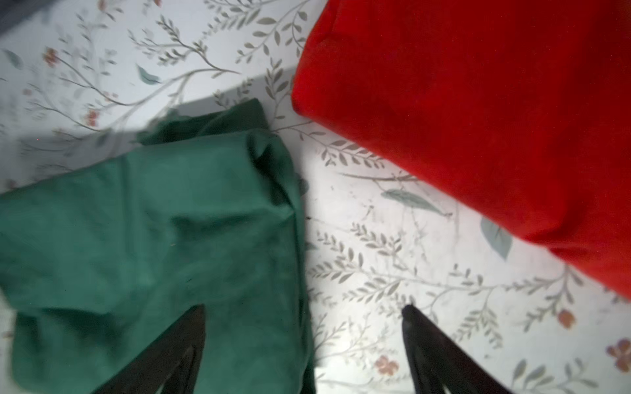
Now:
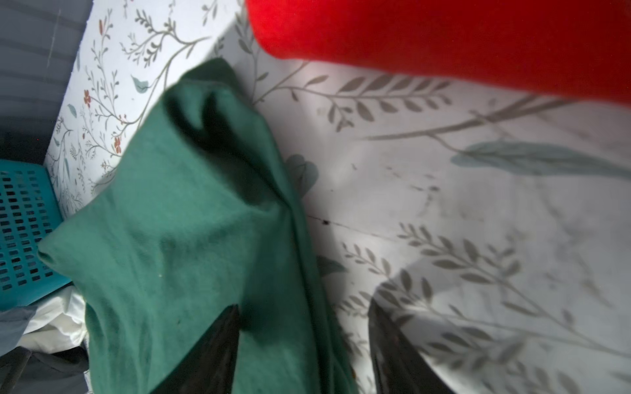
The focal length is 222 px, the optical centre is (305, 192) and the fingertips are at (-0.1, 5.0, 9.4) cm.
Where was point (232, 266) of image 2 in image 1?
[245, 242]
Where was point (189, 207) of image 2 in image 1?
[216, 199]
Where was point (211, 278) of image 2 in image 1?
[226, 250]
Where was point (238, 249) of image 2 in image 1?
[251, 231]
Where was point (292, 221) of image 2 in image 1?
[294, 220]
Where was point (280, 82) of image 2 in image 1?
[292, 125]
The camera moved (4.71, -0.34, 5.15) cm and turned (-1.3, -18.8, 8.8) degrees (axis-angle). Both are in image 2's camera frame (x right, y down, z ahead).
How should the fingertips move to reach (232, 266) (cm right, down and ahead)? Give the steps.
Same point in image 1: (245, 242)
Lens distortion: small
With the camera's turn undone = (245, 242) rotated by (1.3, 18.8, -8.8) degrees = (327, 238)
Parallax in x = 327 − 232 = 95 px
Pixels from centre = 327 − 305 = 22 px
Depth = (focal length × move right − pixels from centre × move ahead) / parallax = (222 × 4.71 − 22 × 5.15) / 95 = (1045.62 − 113.3) / 95 = 932.32 / 95 = 9.8 cm
Right of the camera ≈ -3.2 cm
Down from the camera ≈ 3.1 cm
From the fingertips = (right, down, depth) − fingertips = (-3.2, 3.1, 9.8) − (-0.1, 5.0, 9.4) = (-3.1, -1.9, 0.4) cm
Between the fingers? maybe
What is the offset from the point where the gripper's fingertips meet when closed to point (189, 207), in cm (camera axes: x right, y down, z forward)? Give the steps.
Same point in image 1: (216, 199)
Lens distortion: small
With the camera's turn undone = (216, 199) rotated by (1.3, 18.8, -8.8) degrees = (295, 201)
Parallax in x = 295 − 189 = 106 px
Pixels from centre = 295 − 305 = -10 px
Depth = (focal length × move right − pixels from centre × move ahead) / parallax = (222 × 4.71 − (-10) × 5.15) / 106 = (1045.62 − (-51.5)) / 106 = 1097.12 / 106 = 10.4 cm
Right of the camera = (x − centre x) × depth / focal length = (189 − 305) × 10.4 / 222 = -5.4 cm
Down from the camera = (y − centre y) × depth / focal length = (207 − 192) × 10.4 / 222 = 0.7 cm
From the fingertips = (right, down, depth) − fingertips = (-5.4, 0.7, 10.4) − (-0.1, 5.0, 9.4) = (-5.3, -4.3, 1.0) cm
Between the fingers? no
